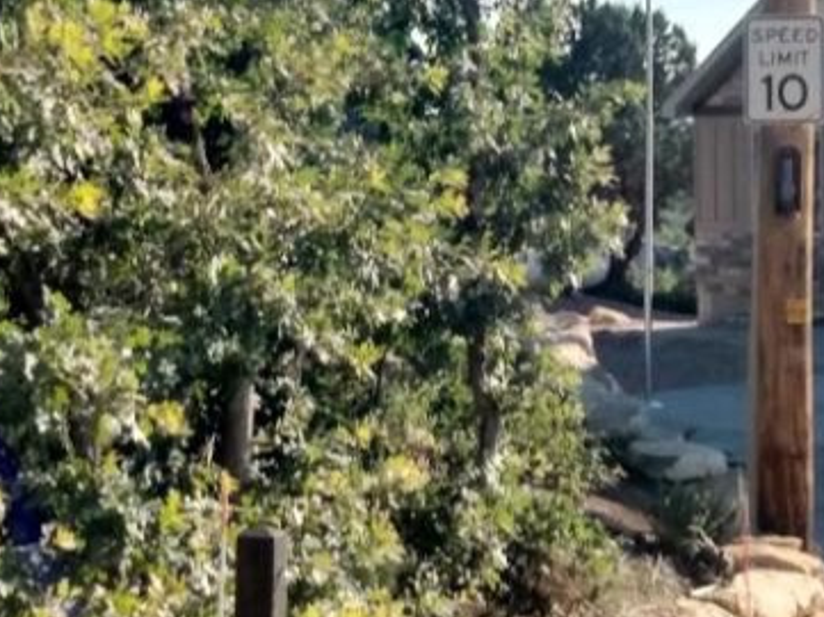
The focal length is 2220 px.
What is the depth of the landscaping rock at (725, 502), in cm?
1137.5
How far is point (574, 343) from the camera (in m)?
10.055
